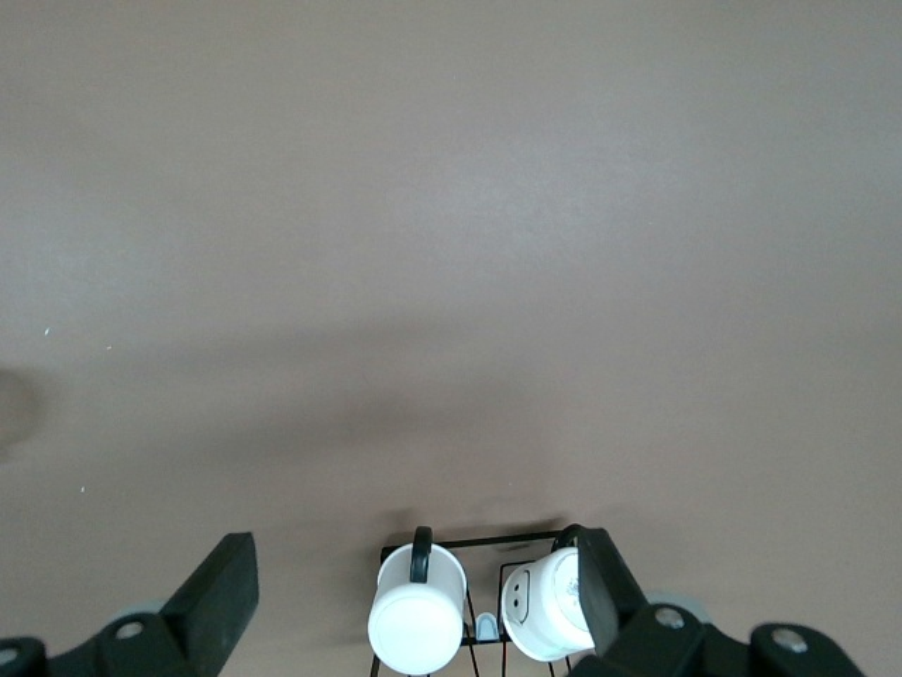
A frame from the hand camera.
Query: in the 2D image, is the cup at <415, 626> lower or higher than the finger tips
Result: lower
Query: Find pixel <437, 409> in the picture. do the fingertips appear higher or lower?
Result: lower
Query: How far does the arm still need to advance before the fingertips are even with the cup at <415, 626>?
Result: 11.6 inches
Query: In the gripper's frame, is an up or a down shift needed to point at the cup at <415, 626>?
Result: down
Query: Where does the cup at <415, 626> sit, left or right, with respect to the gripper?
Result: left
